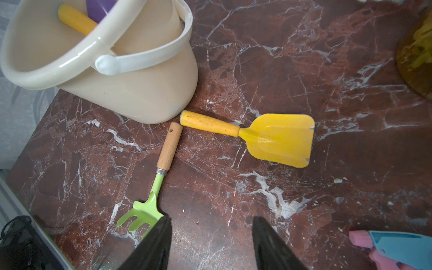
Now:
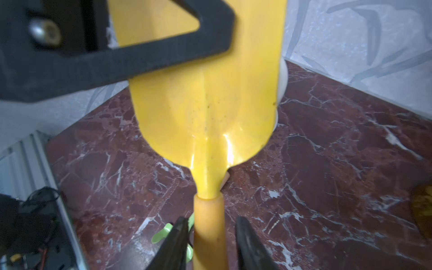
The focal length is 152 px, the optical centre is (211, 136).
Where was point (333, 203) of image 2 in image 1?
[303, 104]
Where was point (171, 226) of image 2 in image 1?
[139, 204]
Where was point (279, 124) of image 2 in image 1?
[225, 45]
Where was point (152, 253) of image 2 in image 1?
[128, 235]
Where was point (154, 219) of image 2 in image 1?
[122, 203]
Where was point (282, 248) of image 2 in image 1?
[255, 176]
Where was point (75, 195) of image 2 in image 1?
[46, 213]
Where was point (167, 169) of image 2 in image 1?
[122, 150]
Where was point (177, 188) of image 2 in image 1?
[136, 164]
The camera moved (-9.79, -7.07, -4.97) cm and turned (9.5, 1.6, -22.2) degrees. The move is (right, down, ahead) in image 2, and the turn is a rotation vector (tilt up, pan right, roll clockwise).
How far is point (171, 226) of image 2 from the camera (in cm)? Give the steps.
Same point in image 1: (139, 204)
Lens distortion: small, but non-square pixels can throw off triangulation
Depth by eye ≈ 29.6 cm
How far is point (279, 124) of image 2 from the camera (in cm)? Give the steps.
Same point in image 1: (225, 45)
Lens distortion: small, but non-square pixels can throw off triangulation
Depth by eye ≈ 38.7 cm
